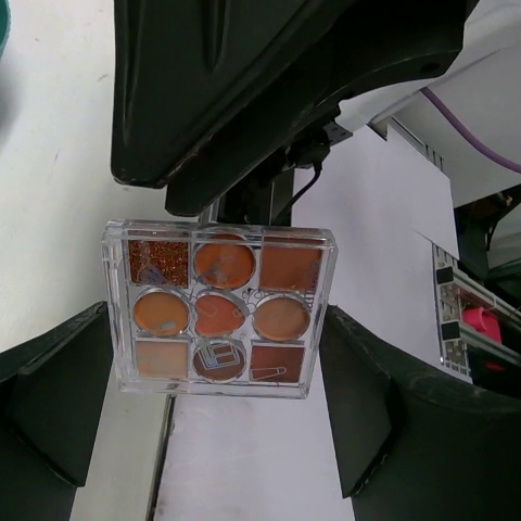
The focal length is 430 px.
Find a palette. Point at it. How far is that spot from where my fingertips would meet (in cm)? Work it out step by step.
Where the fingertips would meet: at (216, 312), depth ≈ 14.9 cm
Palette: at (219, 304), depth ≈ 13.7 cm
Ahead = object depth - fingertip depth = 13.7 - 14.9 = -1.2 cm
Right of the fingertips ≈ 0.2 cm
Down from the fingertips ≈ -0.4 cm
Straight-line distance = √(ahead² + right² + down²) = √((-1.2)² + 0.2² + (-0.4)²) = 1.3 cm
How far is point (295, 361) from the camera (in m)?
0.15
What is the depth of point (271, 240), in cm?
12.6
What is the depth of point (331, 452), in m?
0.49
